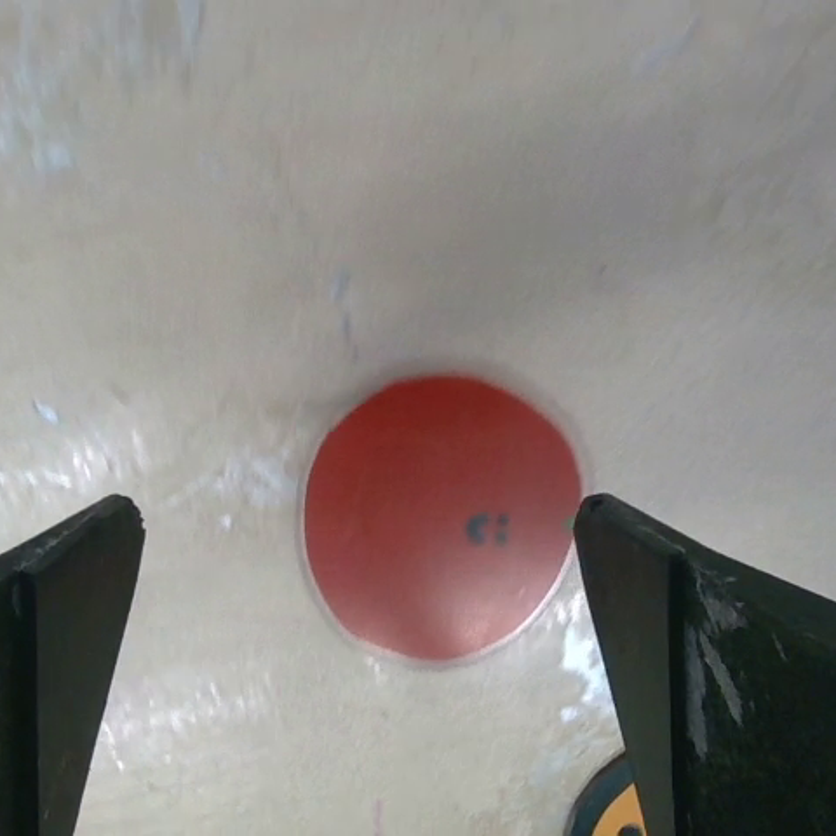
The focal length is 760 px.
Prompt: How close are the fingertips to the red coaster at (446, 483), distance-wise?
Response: 0.068 meters

